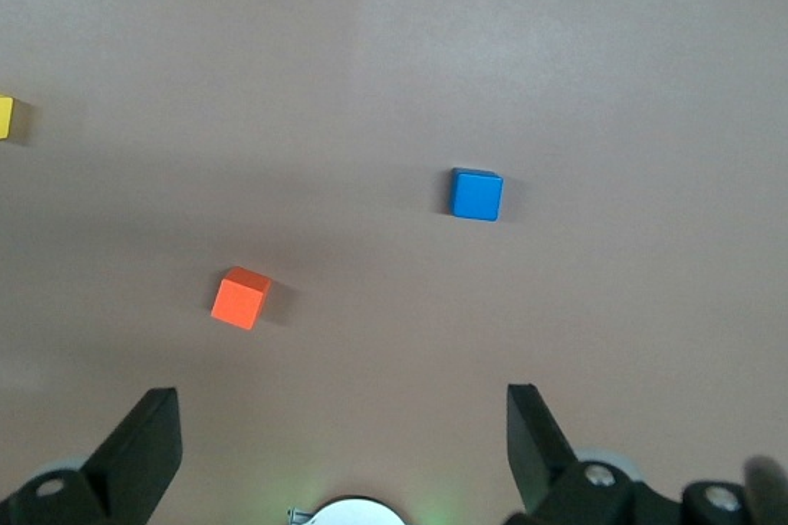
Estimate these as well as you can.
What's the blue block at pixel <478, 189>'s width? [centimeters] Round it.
For the blue block at pixel <478, 189>, the width is 5 cm.
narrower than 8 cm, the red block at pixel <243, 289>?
Yes
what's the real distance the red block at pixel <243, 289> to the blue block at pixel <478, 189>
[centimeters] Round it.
The straight-line distance between the red block at pixel <243, 289> and the blue block at pixel <478, 189> is 29 cm.
